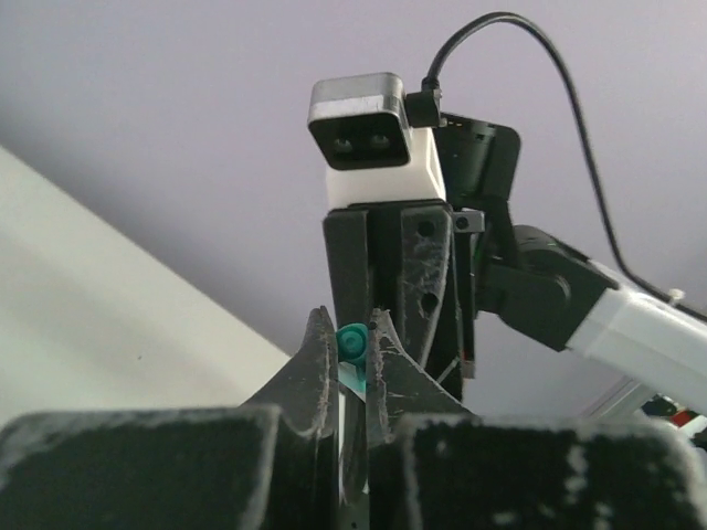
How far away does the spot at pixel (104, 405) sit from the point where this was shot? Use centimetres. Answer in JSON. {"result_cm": 39.7}
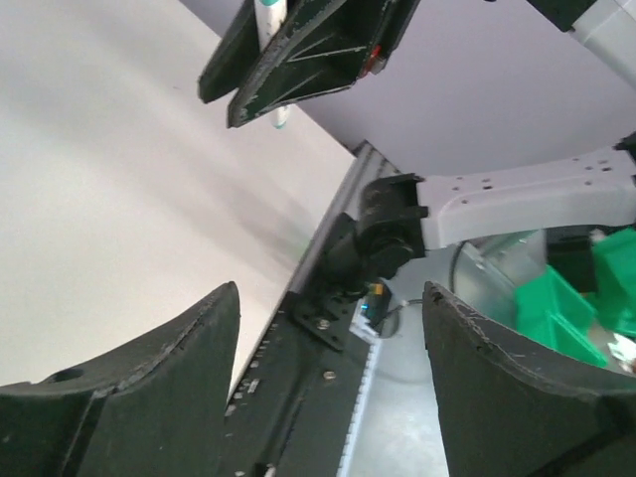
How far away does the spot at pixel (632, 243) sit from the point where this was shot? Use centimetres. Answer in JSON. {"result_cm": 81.0}
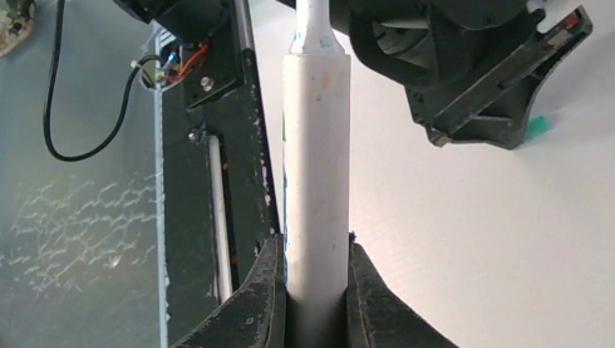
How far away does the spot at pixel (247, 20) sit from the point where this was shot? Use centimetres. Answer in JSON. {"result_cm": 57.7}
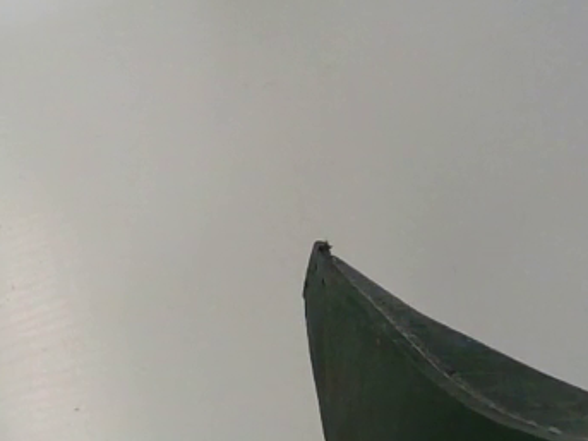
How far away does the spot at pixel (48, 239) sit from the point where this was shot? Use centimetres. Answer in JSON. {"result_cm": 37.6}
